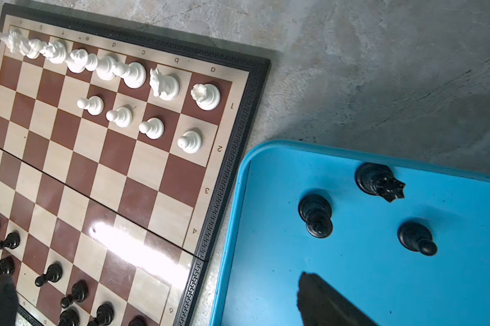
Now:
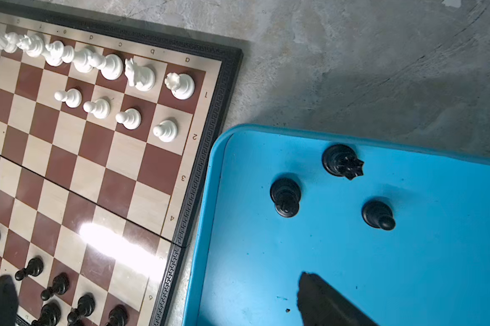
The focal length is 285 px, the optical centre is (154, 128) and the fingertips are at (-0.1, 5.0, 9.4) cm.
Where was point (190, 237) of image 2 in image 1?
[213, 251]
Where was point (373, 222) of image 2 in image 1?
[411, 246]
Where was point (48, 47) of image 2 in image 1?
[73, 55]
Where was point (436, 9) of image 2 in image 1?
[485, 21]
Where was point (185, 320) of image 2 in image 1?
out of view
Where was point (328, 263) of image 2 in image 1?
[359, 284]
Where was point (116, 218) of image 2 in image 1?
[137, 228]
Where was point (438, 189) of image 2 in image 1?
[484, 213]
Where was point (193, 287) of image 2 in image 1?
[218, 305]
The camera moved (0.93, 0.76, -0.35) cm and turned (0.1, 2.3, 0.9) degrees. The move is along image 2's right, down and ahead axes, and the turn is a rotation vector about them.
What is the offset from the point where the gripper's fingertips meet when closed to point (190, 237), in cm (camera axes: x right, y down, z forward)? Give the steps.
Match in image 1: (213, 251)
Lens distortion: small
With the camera's turn undone = (213, 251) rotated by (-0.1, -2.3, -0.9) degrees = (203, 250)
Parallax in x = 203 − 190 = 13 px
Pixels from centre = 203 − 154 = 49 px
Depth = (focal length × move right − pixels from centre × move ahead) / parallax = (285 × 0.93 − 49 × (-0.35)) / 13 = (265.05 − (-17.15)) / 13 = 282.2 / 13 = 21.7 cm
Right of the camera ≈ 2.7 cm
Down from the camera ≈ 7.8 cm
From the fingertips = (right, down, depth) − fingertips = (2.7, 7.8, 21.7) − (-0.1, 5.0, 9.4) = (2.8, 2.8, 12.3) cm
Between the fingers? no
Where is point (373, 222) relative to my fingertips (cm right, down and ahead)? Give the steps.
Match in image 1: (411, 246)
Lens distortion: small
With the camera's turn undone = (411, 246) rotated by (-0.1, -2.3, -0.9) degrees = (393, 239)
Parallax in x = 393 − 373 = 20 px
Pixels from centre = 393 − 154 = 239 px
Depth = (focal length × move right − pixels from centre × move ahead) / parallax = (285 × 0.93 − 239 × (-0.35)) / 20 = (265.05 − (-83.65)) / 20 = 348.7 / 20 = 17.4 cm
Right of the camera ≈ 13.4 cm
Down from the camera ≈ 5.4 cm
From the fingertips = (right, down, depth) − fingertips = (13.4, 5.4, 17.4) − (-0.1, 5.0, 9.4) = (13.5, 0.4, 8.0) cm
Between the fingers? no
